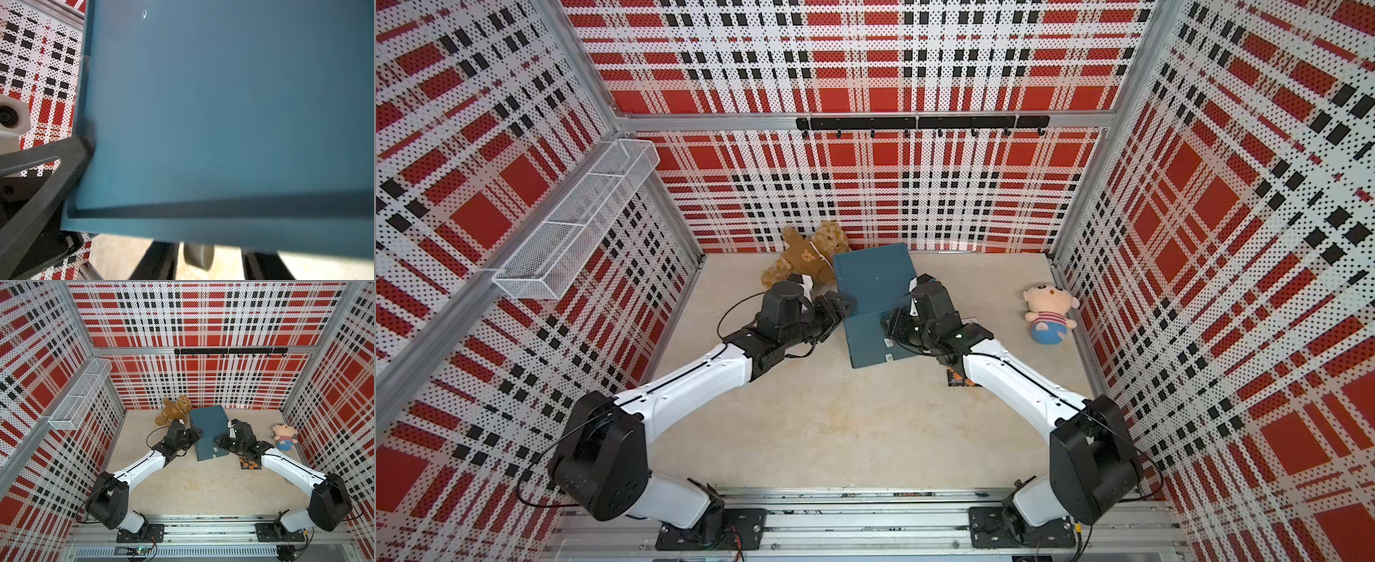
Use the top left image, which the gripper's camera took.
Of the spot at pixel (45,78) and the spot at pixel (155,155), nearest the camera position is the spot at pixel (155,155).
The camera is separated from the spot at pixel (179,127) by 7.2 cm.
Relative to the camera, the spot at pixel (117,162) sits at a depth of 10.3 cm.
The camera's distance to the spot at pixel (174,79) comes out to 7.9 cm.
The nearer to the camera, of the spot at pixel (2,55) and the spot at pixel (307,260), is the spot at pixel (307,260).
